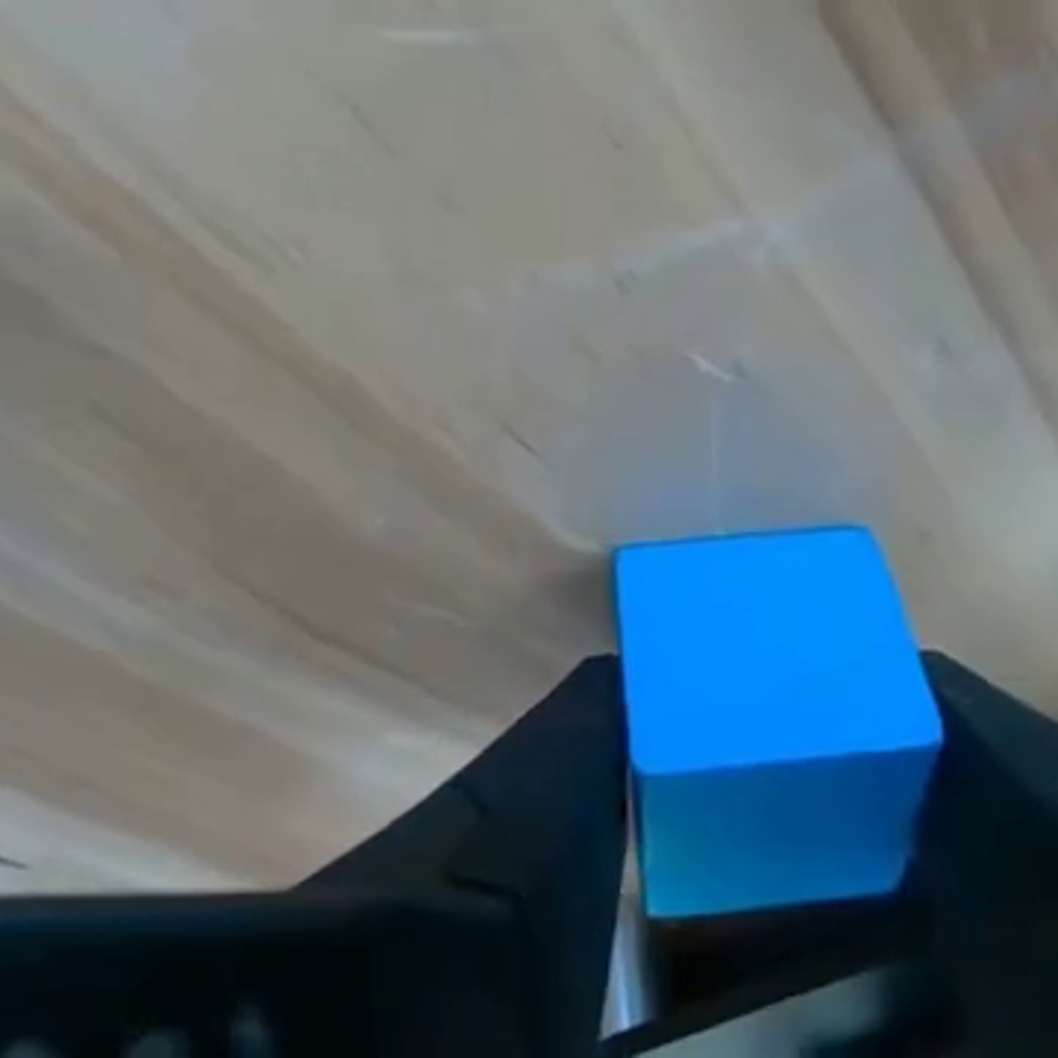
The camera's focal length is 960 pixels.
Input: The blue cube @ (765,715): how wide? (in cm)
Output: 3.0 cm
